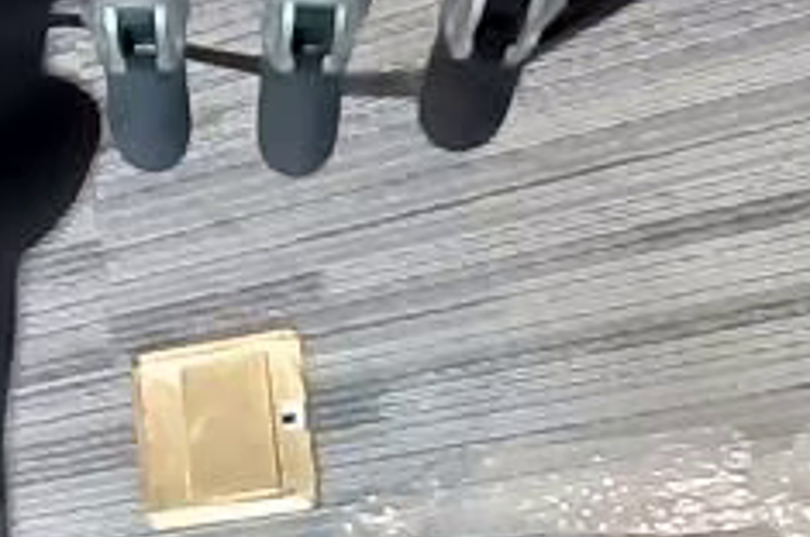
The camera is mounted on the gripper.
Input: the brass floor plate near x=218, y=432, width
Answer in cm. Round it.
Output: About 12 cm, judging by the image.
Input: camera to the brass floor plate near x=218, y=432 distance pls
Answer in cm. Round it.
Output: Estimated at 68 cm.
